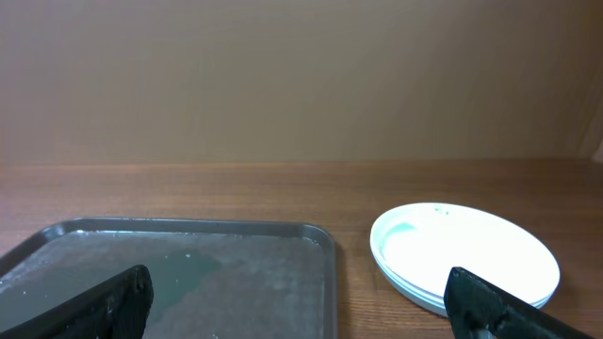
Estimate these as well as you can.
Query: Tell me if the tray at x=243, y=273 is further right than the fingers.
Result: No.
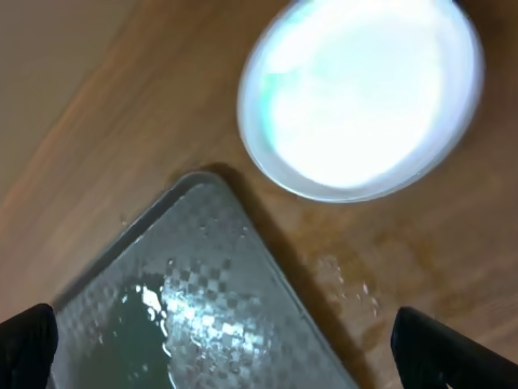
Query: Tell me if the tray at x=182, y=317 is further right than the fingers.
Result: No.
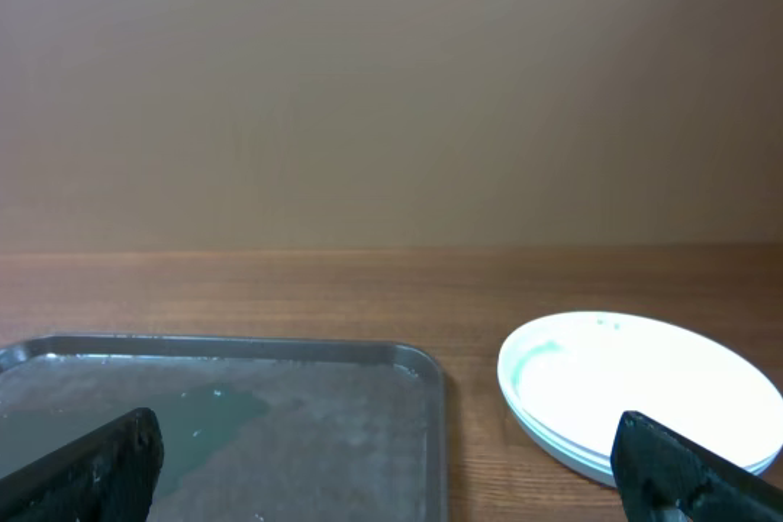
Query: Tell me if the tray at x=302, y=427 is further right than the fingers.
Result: No.
